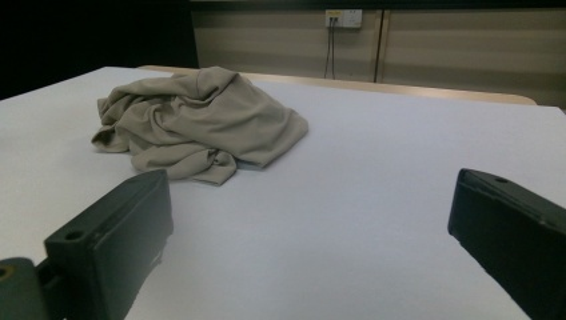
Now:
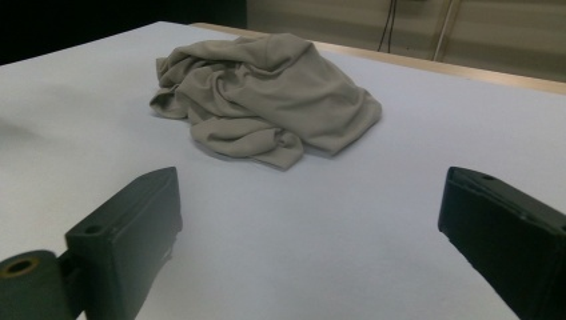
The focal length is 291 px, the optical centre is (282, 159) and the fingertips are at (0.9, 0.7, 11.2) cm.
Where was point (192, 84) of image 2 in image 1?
[131, 119]
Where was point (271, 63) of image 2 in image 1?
[202, 93]
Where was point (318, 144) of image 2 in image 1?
[248, 159]
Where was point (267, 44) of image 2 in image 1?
[198, 77]
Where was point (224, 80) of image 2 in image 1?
[162, 112]
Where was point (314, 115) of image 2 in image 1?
[243, 134]
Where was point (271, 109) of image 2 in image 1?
[204, 133]
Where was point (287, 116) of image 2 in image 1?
[219, 137]
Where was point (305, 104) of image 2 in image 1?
[234, 125]
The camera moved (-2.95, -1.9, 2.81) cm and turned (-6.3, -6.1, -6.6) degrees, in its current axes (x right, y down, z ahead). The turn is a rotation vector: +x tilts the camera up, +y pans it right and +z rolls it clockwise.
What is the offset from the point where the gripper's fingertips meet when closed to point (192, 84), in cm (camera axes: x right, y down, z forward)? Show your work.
Match in image 1: (131, 119)
Lens distortion: small
Corrected for the turn = (131, 119) rotated by (6.3, 6.1, 6.6) degrees = (172, 73)
Disparity in x = 172 - 192 = -20 px
Pixels from centre = 172 - 282 = -110 px
Depth = (focal length * move right - pixels from centre * move ahead) / disparity = (291 * (-2.95) - (-110) * 2.81) / (-20) = (-858.45 - (-309.1)) / (-20) = -549.35 / (-20) = 27.5 cm
Right of the camera = (x - centre x) * depth / focal length = (192 - 282) * 27.5 / 291 = -8.5 cm
Down from the camera = (y - centre y) * depth / focal length = (84 - 159) * 27.5 / 291 = -7.1 cm
Offset = (right, down, depth) - fingertips = (-8.5, -7.1, 27.5) - (0.9, 0.7, 11.2) = (-9.4, -7.8, 16.3) cm
Is that point where the fingertips would close? no
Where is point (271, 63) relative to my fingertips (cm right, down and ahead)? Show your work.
Match in image 1: (202, 93)
Lens distortion: small
Corrected for the turn = (202, 93) rotated by (6.3, 6.1, 6.6) degrees = (242, 53)
Disparity in x = 242 - 271 = -29 px
Pixels from centre = 242 - 282 = -40 px
Depth = (focal length * move right - pixels from centre * move ahead) / disparity = (291 * (-2.95) - (-40) * 2.81) / (-29) = (-858.45 - (-112.4)) / (-29) = -746.05 / (-29) = 25.7 cm
Right of the camera = (x - centre x) * depth / focal length = (271 - 282) * 25.7 / 291 = -1.0 cm
Down from the camera = (y - centre y) * depth / focal length = (63 - 159) * 25.7 / 291 = -8.5 cm
Offset = (right, down, depth) - fingertips = (-1.0, -8.5, 25.7) - (0.9, 0.7, 11.2) = (-1.9, -9.2, 14.5) cm
Is that point where the fingertips would close? no
